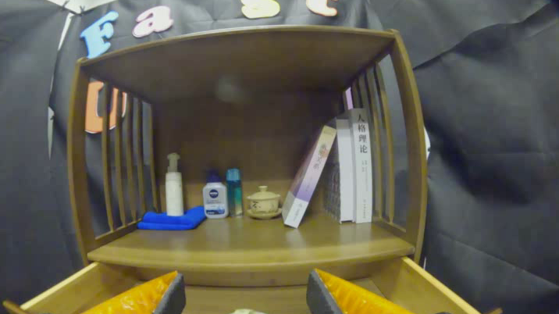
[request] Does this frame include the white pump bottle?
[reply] yes
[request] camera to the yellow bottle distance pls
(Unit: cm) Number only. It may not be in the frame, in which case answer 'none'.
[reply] none
